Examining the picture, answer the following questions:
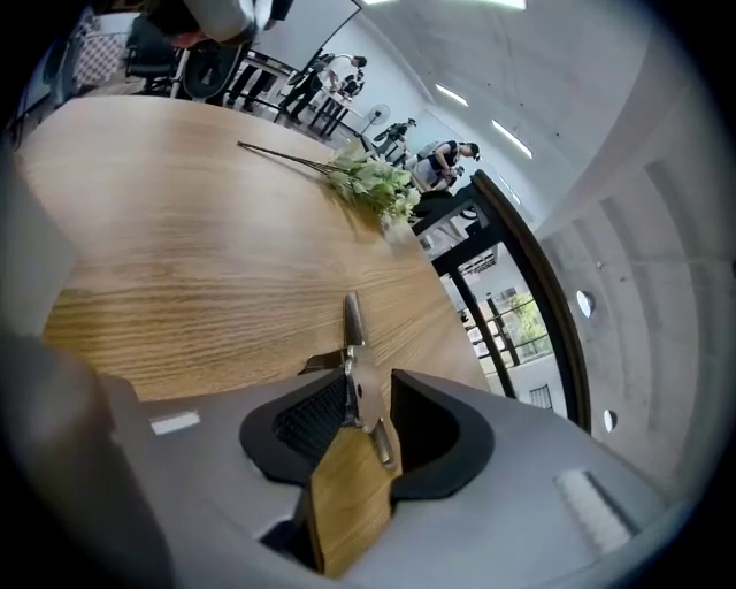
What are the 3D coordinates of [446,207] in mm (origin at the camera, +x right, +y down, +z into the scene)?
(261, -260, 504)

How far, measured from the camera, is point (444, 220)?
0.538 meters

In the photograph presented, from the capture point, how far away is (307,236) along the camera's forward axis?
7.94 inches

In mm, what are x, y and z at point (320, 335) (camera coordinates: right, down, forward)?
(-42, 44, 156)

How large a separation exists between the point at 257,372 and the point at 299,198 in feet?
0.728

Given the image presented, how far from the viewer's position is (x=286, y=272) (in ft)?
0.533

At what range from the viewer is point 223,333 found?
4.05 inches

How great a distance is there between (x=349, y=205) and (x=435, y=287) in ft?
0.868

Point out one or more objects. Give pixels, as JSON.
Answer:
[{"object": "clip", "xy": [357, 350]}]

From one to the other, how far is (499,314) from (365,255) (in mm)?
8470

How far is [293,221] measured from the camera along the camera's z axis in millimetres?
197

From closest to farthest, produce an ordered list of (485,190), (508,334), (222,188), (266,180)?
(222,188), (266,180), (485,190), (508,334)

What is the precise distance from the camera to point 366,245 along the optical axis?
0.913ft

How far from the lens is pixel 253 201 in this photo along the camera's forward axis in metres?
0.168

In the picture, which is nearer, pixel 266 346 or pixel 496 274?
pixel 266 346

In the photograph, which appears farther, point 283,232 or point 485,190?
point 485,190

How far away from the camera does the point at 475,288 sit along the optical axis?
6.868 m

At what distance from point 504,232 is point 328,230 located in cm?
47.2
